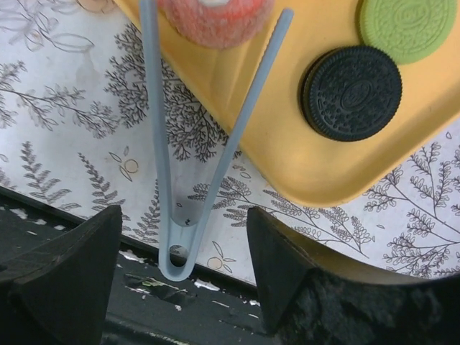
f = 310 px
The actual distance between the pink sugared doughnut near <217, 23> and the black cookie near <353, 83> is close to 0.071 m.
In this image, the depth of the yellow tray is roughly 0.166 m.
For the black cookie, the width is 0.047 m.
